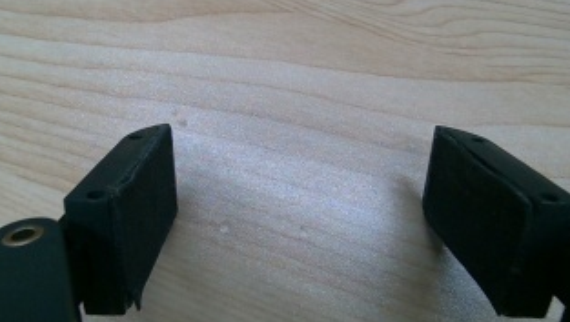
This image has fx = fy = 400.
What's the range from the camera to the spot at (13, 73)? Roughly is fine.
12cm
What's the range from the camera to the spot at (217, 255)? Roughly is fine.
10cm
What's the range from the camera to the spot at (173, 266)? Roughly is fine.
10cm
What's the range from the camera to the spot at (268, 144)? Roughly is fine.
11cm
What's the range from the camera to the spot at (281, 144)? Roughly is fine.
11cm
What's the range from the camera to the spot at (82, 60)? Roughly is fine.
12cm
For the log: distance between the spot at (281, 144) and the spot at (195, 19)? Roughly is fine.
6cm
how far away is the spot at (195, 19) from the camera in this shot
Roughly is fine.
13cm
